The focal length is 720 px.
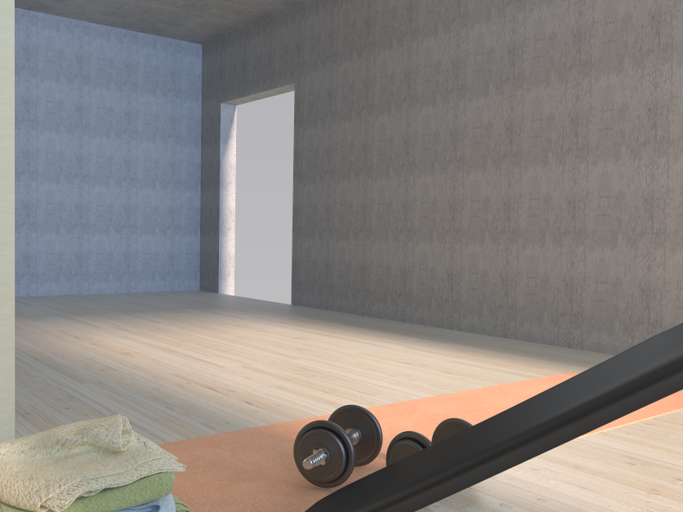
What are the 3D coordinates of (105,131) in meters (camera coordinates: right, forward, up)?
(-2.44, 7.60, 1.28)

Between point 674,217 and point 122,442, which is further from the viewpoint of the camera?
point 674,217

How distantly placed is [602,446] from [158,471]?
1438mm

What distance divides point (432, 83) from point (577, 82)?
1.25 meters

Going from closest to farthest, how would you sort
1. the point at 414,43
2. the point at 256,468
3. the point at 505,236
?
the point at 256,468, the point at 505,236, the point at 414,43

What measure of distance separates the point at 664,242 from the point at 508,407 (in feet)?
5.50

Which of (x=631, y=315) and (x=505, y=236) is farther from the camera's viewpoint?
(x=505, y=236)

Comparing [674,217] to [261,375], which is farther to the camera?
[674,217]

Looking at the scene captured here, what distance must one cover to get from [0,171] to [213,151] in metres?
5.97

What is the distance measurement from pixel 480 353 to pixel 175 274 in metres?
4.82

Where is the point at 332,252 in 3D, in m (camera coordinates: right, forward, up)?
(-0.08, 6.29, 0.03)

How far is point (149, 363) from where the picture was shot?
364 cm

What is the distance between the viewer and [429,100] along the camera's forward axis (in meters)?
5.33

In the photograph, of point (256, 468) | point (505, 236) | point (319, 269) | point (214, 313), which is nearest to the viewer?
point (256, 468)

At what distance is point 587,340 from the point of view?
14.0 ft

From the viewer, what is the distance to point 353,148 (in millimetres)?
6046

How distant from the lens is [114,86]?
7643 millimetres

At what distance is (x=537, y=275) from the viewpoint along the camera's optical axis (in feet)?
14.9

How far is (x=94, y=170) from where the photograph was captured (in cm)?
754

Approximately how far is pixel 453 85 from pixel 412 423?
320cm

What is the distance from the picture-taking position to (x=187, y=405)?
278cm

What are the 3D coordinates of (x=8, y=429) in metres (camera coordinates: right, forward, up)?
(-0.99, 2.17, -0.51)

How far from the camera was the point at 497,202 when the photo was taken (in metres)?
4.81
